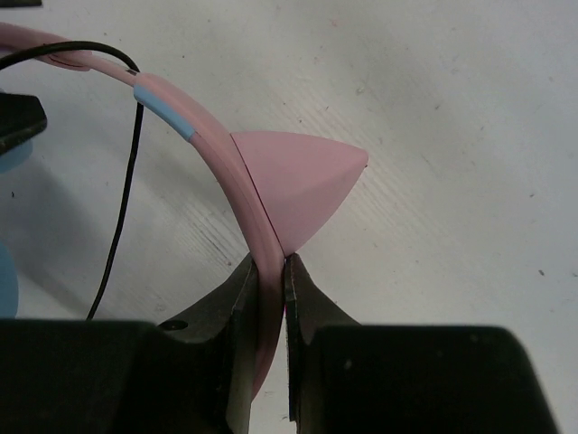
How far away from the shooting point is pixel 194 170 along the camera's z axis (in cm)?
21.4

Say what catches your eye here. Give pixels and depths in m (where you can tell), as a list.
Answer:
- headband (217, 155): 0.106 m
- cord (123, 207)

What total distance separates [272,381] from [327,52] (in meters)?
0.211

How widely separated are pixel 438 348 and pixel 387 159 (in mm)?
193

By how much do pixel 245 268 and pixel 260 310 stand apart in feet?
0.051

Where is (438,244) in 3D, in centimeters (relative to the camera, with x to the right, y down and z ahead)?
(9.4, 1.4, 22.3)

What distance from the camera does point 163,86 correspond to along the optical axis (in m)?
0.106

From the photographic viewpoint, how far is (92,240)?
221mm

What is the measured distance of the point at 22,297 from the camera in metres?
0.227

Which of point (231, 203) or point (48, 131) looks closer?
point (231, 203)

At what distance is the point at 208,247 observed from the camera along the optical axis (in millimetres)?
222

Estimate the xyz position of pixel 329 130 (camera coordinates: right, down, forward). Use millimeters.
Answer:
(24, -55, 211)

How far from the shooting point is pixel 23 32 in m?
0.107

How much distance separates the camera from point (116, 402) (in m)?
0.032

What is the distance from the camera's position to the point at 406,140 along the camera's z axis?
212 mm

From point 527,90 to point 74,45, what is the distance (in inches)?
9.10

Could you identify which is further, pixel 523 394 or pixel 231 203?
pixel 231 203
